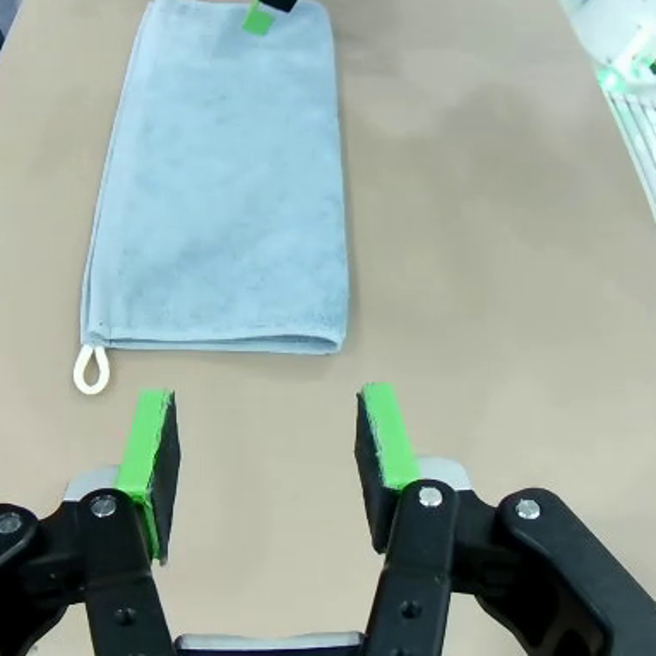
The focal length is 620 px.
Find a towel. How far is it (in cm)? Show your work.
Position in the image: (218, 244)
Opposite edges: (100, 191), (343, 205)
Size in the image = sqrt((343 - 100)^2 + (205 - 191)^2) = 243 px
True size: about 17.8 cm
Distance = focal length * true size / size in the image = 620 * 17.8 / 243 = 45.4 cm
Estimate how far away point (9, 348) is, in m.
0.37
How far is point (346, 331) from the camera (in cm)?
40.8
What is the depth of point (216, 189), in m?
0.45
